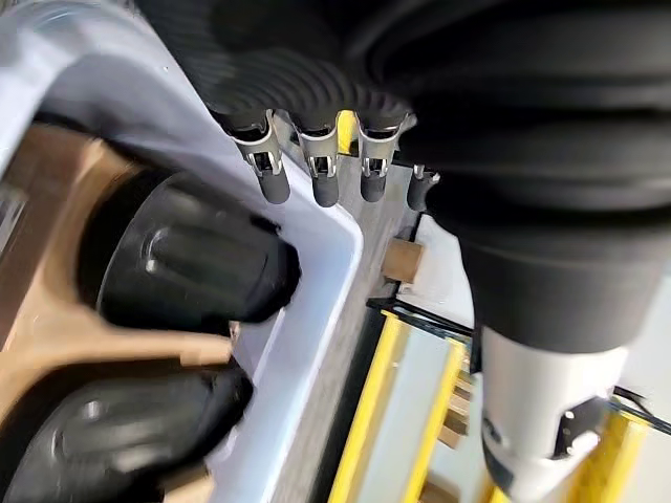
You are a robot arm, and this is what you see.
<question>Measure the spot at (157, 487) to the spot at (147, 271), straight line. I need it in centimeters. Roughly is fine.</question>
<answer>25 centimeters</answer>
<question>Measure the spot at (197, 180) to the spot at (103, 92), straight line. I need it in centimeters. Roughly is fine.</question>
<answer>8 centimeters</answer>
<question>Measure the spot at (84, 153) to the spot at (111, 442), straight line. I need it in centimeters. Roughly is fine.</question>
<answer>24 centimeters</answer>
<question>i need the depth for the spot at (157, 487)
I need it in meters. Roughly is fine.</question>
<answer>0.35 meters</answer>
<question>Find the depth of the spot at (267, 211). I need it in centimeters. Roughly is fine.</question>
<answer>39 centimeters</answer>
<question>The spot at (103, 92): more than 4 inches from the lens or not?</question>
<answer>yes</answer>
